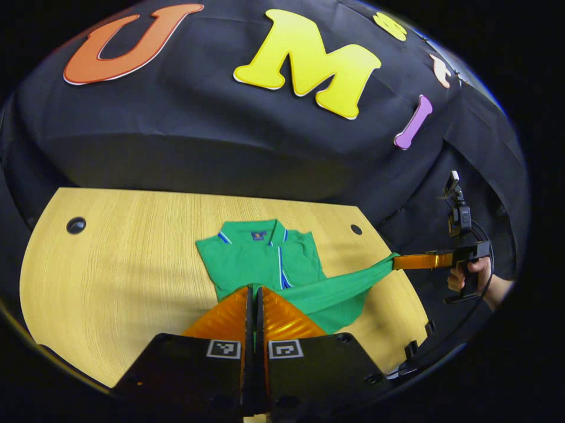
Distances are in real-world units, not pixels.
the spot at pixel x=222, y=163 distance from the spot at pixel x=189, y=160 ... 3.1 inches
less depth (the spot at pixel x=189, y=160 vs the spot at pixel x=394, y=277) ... the spot at pixel x=189, y=160
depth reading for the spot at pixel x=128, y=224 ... 11.8 inches
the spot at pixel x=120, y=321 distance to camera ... 5.9 inches
